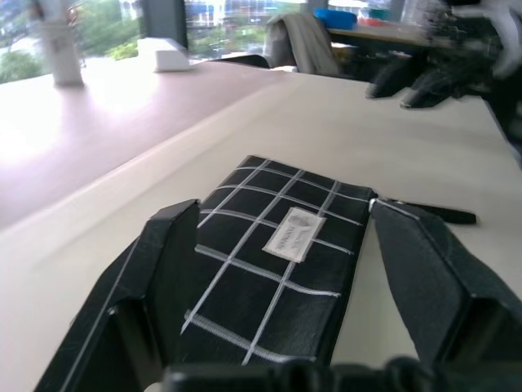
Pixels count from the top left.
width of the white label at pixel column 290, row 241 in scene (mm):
26
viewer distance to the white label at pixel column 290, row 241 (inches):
9.0
